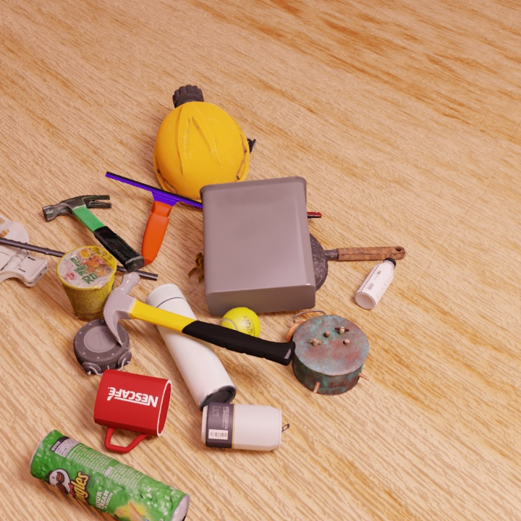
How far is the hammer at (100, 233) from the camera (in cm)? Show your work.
Edges: (45, 206), (143, 266)
Physical span across the view ~ 21.3 cm
Span in the image = sqrt((143 - 45)**2 + (266 - 206)**2) = 115 px
Focal length ~ 660 px
Depth = focal length * physical span / span in the image = 660 * 21.3 / 115 = 122.2 cm
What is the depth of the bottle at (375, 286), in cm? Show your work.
Edges: (393, 259), (360, 307)
Physical span across the view ~ 10.5 cm
Span in the image = sqrt((393 - 360)**2 + (307 - 259)**2) = 58 px
Depth = focal length * physical span / span in the image = 660 * 10.5 / 58 = 119.5 cm
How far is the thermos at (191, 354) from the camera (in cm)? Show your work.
Edges: (157, 286), (220, 402)
Physical span across the view ~ 21.4 cm
Span in the image = sqrt((220 - 157)**2 + (402 - 286)**2) = 132 px
Depth = focal length * physical span / span in the image = 660 * 21.4 / 132 = 107.0 cm
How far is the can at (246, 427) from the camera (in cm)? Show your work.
Edges: (201, 424), (282, 429)
Physical span across the view ~ 12.0 cm
Span in the image = sqrt((282 - 201)**2 + (429 - 424)**2) = 81 px
Depth = focal length * physical span / span in the image = 660 * 12.0 / 81 = 97.8 cm
